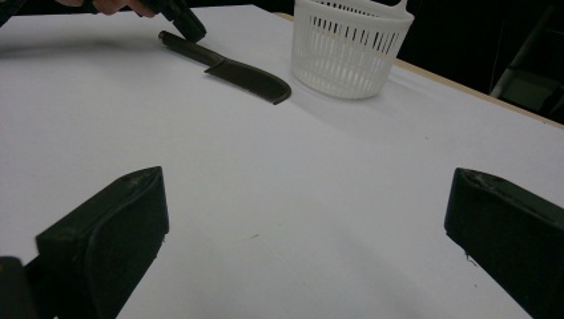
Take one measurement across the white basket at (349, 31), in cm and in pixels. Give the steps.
Physical span ≈ 12.1 cm
Edge pixels: (293, 49), (398, 49)
Span in pixels = 398 − 293 = 105 px
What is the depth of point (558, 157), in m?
0.30
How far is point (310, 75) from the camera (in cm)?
34.7
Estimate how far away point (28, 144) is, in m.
0.23
